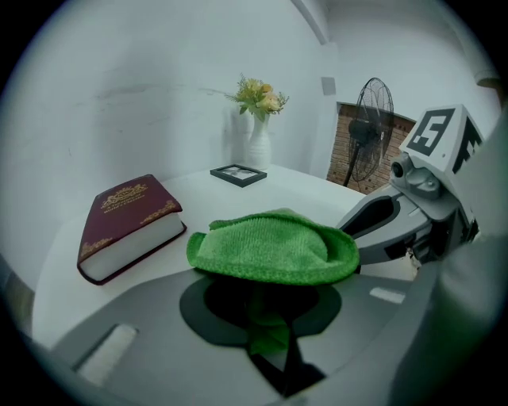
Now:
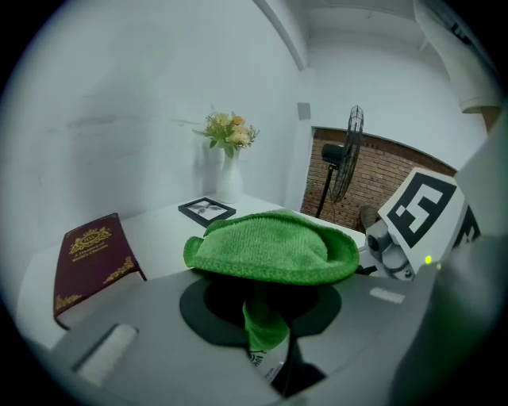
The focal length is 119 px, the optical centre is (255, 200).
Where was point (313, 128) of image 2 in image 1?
[338, 103]
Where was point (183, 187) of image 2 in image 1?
[213, 154]
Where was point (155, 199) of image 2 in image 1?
[186, 165]
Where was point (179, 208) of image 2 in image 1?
[211, 171]
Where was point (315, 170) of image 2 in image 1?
[340, 149]
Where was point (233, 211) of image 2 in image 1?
[264, 174]
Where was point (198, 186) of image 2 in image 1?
[227, 154]
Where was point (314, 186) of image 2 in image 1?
[338, 166]
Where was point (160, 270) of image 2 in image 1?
[198, 219]
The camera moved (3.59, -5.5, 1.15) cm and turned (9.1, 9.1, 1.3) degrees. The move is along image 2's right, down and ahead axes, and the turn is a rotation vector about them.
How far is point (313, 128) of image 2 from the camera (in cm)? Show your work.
In image 1: (338, 103)
Lens distortion: too large to triangulate
Depth by eye ≈ 139.8 cm
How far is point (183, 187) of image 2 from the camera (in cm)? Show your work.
In image 1: (213, 154)
Lens distortion: too large to triangulate
Depth by eye ≈ 40.7 cm
